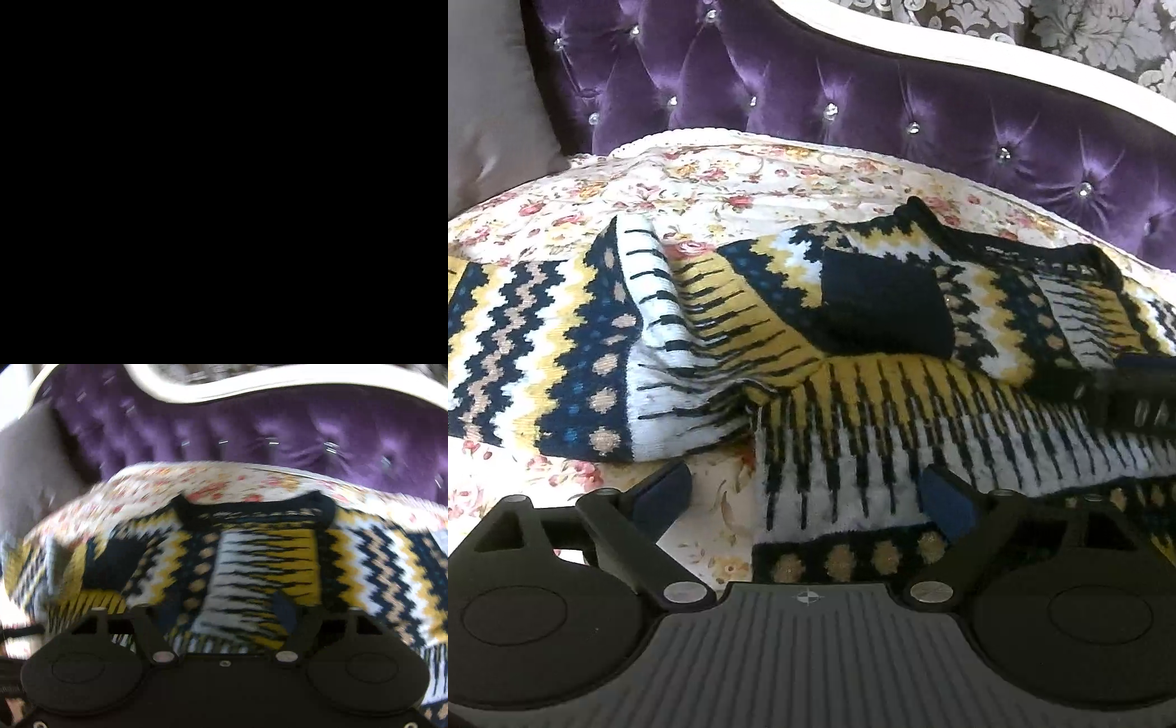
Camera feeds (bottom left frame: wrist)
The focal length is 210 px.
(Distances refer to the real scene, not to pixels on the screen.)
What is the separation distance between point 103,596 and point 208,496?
7.38 inches

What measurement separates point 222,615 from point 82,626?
9.6 centimetres

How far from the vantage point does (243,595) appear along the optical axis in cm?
15.1

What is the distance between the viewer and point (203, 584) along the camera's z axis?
0.537 feet

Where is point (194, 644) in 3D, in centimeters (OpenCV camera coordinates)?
(-2.2, 6.6, 13.1)

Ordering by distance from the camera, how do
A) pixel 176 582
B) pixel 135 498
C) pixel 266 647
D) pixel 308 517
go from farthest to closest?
1. pixel 135 498
2. pixel 308 517
3. pixel 176 582
4. pixel 266 647

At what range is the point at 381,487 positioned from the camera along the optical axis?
222 millimetres

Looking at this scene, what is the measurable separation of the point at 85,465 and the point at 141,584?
491 mm

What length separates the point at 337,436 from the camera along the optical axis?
22.6 centimetres

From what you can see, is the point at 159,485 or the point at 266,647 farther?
the point at 159,485

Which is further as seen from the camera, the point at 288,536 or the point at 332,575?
the point at 288,536

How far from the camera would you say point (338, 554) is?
159 millimetres

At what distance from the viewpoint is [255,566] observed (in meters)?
0.167

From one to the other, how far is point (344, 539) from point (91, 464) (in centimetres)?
62.0

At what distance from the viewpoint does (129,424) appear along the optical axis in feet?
1.307

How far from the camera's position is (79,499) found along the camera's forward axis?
413 mm

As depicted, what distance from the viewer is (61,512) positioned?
0.388 m

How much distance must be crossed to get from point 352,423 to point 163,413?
36.8cm

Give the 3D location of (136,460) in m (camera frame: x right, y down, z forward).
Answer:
(-0.226, -0.222, 0.456)

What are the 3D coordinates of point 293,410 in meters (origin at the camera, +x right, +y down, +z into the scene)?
(0.097, -0.200, 0.241)

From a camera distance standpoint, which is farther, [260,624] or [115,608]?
[115,608]

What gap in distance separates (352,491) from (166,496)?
27.1cm

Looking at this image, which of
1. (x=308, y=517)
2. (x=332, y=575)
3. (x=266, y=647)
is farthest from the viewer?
(x=308, y=517)
